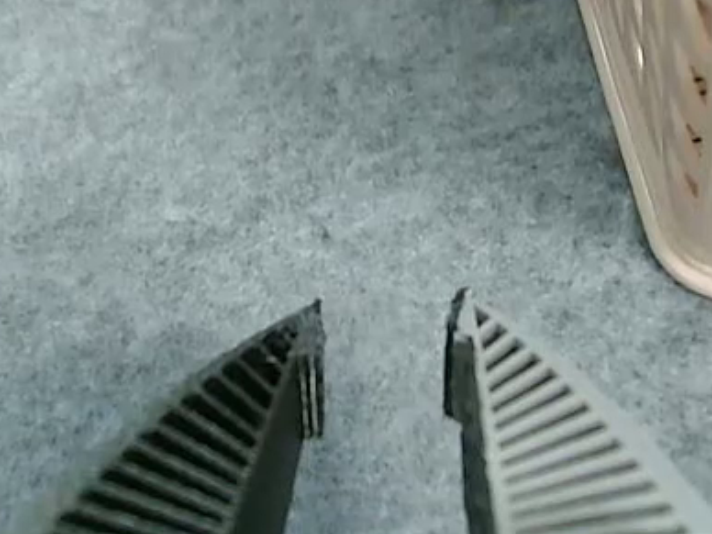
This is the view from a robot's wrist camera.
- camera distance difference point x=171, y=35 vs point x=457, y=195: 51 mm
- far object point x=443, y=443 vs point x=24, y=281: Point x=24, y=281
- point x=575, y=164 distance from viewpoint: 198 mm
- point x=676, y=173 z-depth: 160 mm
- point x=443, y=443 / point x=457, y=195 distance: 60 mm
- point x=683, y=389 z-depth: 169 mm
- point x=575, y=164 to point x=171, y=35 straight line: 132 mm
